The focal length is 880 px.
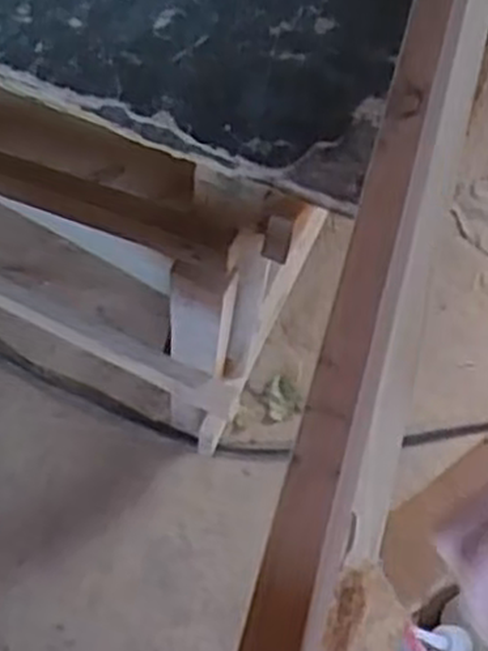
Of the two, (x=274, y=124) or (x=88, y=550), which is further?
(x=88, y=550)

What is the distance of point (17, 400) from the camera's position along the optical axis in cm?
128.7

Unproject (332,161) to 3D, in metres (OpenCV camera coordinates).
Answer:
(0.069, -0.127, 0.675)

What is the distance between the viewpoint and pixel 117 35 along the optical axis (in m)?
0.704

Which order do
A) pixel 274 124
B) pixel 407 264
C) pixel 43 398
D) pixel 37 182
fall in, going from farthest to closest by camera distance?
pixel 43 398
pixel 37 182
pixel 274 124
pixel 407 264

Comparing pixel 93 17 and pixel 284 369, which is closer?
pixel 93 17

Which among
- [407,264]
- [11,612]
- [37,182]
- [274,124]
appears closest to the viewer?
[407,264]

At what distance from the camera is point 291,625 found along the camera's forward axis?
0.497 meters

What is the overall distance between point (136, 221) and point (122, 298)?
1.844 ft

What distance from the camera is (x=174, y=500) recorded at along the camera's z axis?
123.3 cm

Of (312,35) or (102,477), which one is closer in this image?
(312,35)

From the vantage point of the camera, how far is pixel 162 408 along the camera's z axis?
1.281 metres

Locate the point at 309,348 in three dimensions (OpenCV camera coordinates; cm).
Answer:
(9.5, 3.2, 131.9)

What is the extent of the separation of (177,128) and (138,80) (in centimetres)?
5.7

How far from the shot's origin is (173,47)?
70.6cm

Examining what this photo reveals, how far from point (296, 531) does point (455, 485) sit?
9.9cm

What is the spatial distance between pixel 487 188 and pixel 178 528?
747mm

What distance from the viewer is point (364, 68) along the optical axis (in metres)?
0.712

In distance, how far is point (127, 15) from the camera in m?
0.714

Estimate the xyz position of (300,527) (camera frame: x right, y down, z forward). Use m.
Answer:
(0.031, 0.111, 0.512)

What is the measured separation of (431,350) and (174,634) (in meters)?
0.544

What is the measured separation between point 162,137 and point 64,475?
2.142ft

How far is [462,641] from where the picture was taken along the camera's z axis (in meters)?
0.423
